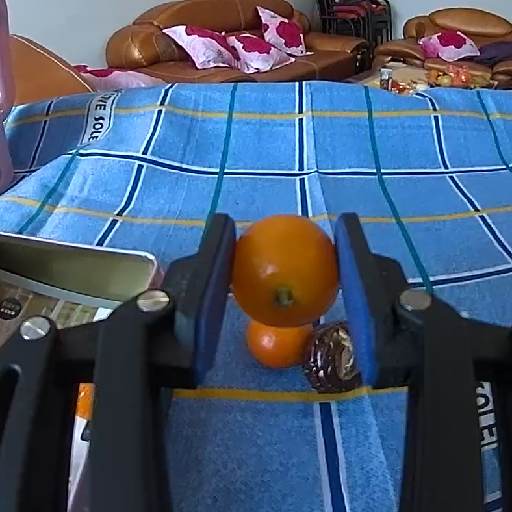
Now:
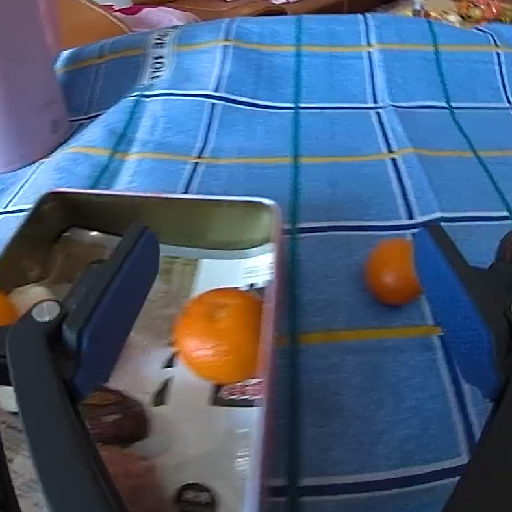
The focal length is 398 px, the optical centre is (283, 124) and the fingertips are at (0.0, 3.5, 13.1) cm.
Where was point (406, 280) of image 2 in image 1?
[284, 345]
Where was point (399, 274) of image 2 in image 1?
[277, 338]
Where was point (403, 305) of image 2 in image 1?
[282, 369]
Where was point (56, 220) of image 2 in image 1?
out of view
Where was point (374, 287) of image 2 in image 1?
[253, 349]
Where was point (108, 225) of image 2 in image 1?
[23, 269]
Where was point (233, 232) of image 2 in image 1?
[130, 286]
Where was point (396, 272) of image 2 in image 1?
[275, 336]
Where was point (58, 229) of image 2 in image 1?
out of view
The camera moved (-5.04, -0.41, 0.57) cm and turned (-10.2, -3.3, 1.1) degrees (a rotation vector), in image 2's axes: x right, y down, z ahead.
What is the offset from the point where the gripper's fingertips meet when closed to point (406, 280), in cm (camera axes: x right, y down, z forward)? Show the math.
In image 1: (284, 345)
Lens distortion: too large to triangulate
Depth ~ 18.2 cm
Right of the camera ~ 6.2 cm
Down from the camera ~ 7.8 cm
From the fingertips = (right, down, depth) - fingertips = (6.2, 7.8, 18.2) - (0.0, 3.5, 13.1) = (6.2, 4.3, 5.1) cm
If I closed now, would that point be between the fingertips? no
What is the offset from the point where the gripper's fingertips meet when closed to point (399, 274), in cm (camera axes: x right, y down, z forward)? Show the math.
In image 1: (277, 338)
Lens distortion: too large to triangulate
Depth ~ 18.4 cm
Right of the camera ~ 5.8 cm
Down from the camera ~ 7.5 cm
From the fingertips = (right, down, depth) - fingertips = (5.8, 7.5, 18.4) - (0.0, 3.5, 13.1) = (5.8, 4.0, 5.3) cm
If I closed now, would that point be between the fingertips? no
